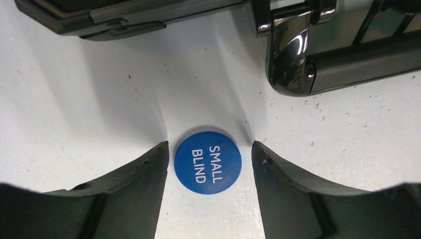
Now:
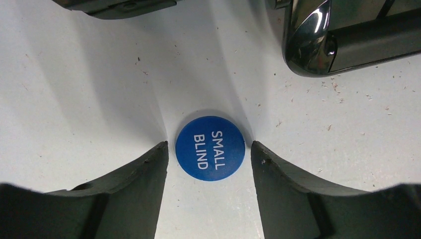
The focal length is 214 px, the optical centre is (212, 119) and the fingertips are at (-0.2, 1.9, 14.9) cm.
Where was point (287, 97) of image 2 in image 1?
[272, 114]
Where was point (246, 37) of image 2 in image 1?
[233, 58]
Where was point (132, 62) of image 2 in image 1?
[123, 80]
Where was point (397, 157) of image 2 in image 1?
[377, 171]
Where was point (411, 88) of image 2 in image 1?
[386, 107]
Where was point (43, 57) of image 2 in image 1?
[35, 74]
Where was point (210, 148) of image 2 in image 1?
[208, 162]
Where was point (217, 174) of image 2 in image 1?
[214, 187]
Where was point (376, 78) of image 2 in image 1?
[355, 98]
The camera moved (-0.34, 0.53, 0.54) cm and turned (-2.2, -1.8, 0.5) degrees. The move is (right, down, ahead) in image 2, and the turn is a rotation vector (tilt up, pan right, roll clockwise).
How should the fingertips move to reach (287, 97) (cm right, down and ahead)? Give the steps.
Match in image 1: (272, 114)
Lens distortion: small
With the camera's turn undone = (272, 114) rotated by (2.2, 1.8, -0.5) degrees = (279, 105)
Disparity in x = 279 − 287 = -8 px, too small to triangulate
Estimated depth ≈ 14.2 cm
Right of the camera = (x − centre x) × depth ÷ focal length = (287 − 212) × 14.2 ÷ 214 = 5.0 cm
Down from the camera = (y − centre y) × depth ÷ focal length = (97 − 119) × 14.2 ÷ 214 = -1.5 cm
From the fingertips = (right, down, depth) − fingertips = (5.0, -1.5, 14.2) − (-0.2, 1.9, 14.9) = (5.2, -3.4, -0.7) cm
Between the fingers? no
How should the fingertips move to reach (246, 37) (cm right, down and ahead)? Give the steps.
Match in image 1: (233, 58)
Lens distortion: small
With the camera's turn undone = (233, 58) rotated by (2.2, 1.8, -0.5) degrees = (240, 49)
Disparity in y = 49 − 37 = 12 px
Pixels from centre = 49 − 119 = -70 px
Depth = (focal length × move down − pixels from centre × move ahead) ÷ disparity = (214 × 0.53 − (-70) × 0.54) ÷ 12 = (113.42 − (-37.8)) ÷ 12 = 151.22 ÷ 12 = 12.6 cm
Right of the camera = (x − centre x) × depth ÷ focal length = (246 − 212) × 12.6 ÷ 214 = 2.0 cm
Down from the camera = (y − centre y) × depth ÷ focal length = (37 − 119) × 12.6 ÷ 214 = -4.8 cm
From the fingertips = (right, down, depth) − fingertips = (2.0, -4.8, 12.6) − (-0.2, 1.9, 14.9) = (2.2, -6.7, -2.3) cm
Between the fingers? no
